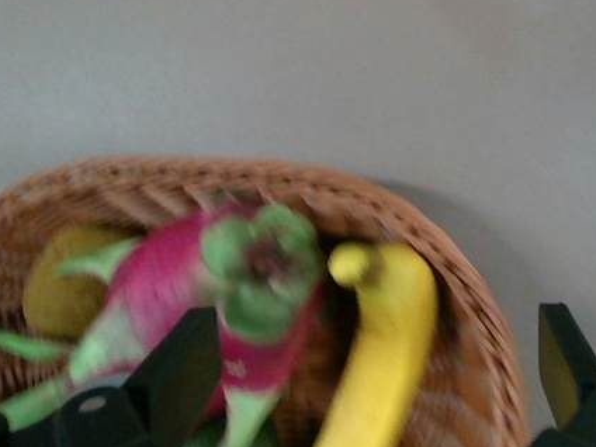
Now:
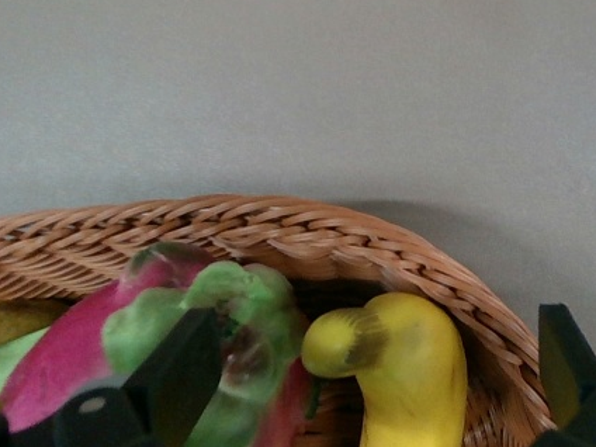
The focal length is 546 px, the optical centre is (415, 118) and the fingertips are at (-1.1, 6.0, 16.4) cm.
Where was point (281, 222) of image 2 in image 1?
[313, 182]
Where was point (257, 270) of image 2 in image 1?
[297, 214]
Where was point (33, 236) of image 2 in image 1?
[128, 174]
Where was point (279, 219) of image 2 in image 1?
[311, 180]
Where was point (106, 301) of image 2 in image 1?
[195, 222]
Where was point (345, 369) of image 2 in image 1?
[357, 281]
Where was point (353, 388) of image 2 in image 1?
[347, 313]
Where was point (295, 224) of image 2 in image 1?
[323, 184]
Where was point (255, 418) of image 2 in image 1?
[292, 311]
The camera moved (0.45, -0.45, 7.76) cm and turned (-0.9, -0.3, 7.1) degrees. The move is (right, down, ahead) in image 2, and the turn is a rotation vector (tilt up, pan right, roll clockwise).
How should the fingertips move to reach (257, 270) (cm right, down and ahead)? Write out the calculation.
In image 1: (297, 214)
Lens distortion: small
Without the rotation = (297, 214) rotated by (0.9, 0.3, -7.1) degrees = (312, 219)
Disparity in x = 312 − 257 = 55 px
Pixels from centre = 312 − 415 = -103 px
Depth = (focal length × move right − pixels from centre × move ahead) ÷ disparity = (546 × 0.45 − (-103) × 7.76) ÷ 55 = (245.7 − (-799.28)) ÷ 55 = 1044.98 ÷ 55 = 19.0 cm
Right of the camera = (x − centre x) × depth ÷ focal length = (257 − 415) × 19.0 ÷ 546 = -5.5 cm
Down from the camera = (y − centre y) × depth ÷ focal length = (270 − 118) × 19.0 ÷ 546 = 5.3 cm
Offset = (right, down, depth) − fingertips = (-5.5, 5.3, 19.0) − (-1.1, 6.0, 16.4) = (-4.4, -0.7, 2.6) cm
If I closed now, would that point be between the fingertips? no
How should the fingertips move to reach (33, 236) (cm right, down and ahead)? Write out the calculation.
In image 1: (128, 174)
Lens distortion: small
Without the rotation = (128, 174) rotated by (0.9, 0.3, -7.1) degrees = (141, 200)
Disparity in x = 141 − 33 = 108 px
Pixels from centre = 141 − 415 = -274 px
Depth = (focal length × move right − pixels from centre × move ahead) ÷ disparity = (546 × 0.45 − (-274) × 7.76) ÷ 108 = (245.7 − (-2126.24)) ÷ 108 = 2371.94 ÷ 108 = 22.0 cm
Right of the camera ≈ -15.6 cm
Down from the camera ≈ 4.8 cm
Offset = (right, down, depth) − fingertips = (-15.6, 4.8, 22.0) − (-1.1, 6.0, 16.4) = (-14.5, -1.2, 5.6) cm
If I closed now, would that point be between the fingertips? no
